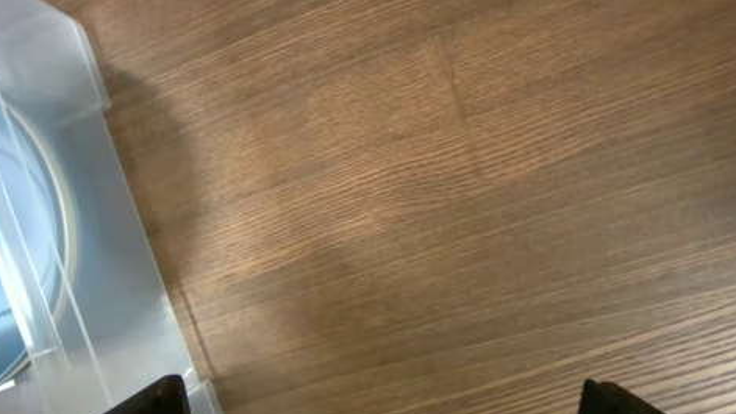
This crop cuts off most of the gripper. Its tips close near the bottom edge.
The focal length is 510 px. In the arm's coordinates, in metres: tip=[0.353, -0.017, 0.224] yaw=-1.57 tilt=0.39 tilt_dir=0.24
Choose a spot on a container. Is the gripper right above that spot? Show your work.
Container: pixel (0, 53)
Spot straight below the gripper: (434, 253)
Gap right in the picture ≈ -0.229 m
Gap up in the picture ≈ 0.112 m
Picture right, in the arm's axes = (cos(yaw), sin(yaw)) = (cos(-1.57), sin(-1.57)) = (0.001, -1.000)
Picture up, in the arm's axes = (-sin(yaw), cos(yaw)) = (1.000, 0.001)
Move = gap right × picture right + gap up × picture up = -0.229 × (0.001, -1.000) + 0.112 × (1.000, 0.001) = (0.112, 0.229) m
Goal = tip + move = (0.353, -0.017) + (0.112, 0.229) = (0.465, 0.212) m
Distance to move = √(0.112² + 0.229²) = 0.255 m
Lined up (within 0.02 m)? 0.255 ≥ 0.02, so no
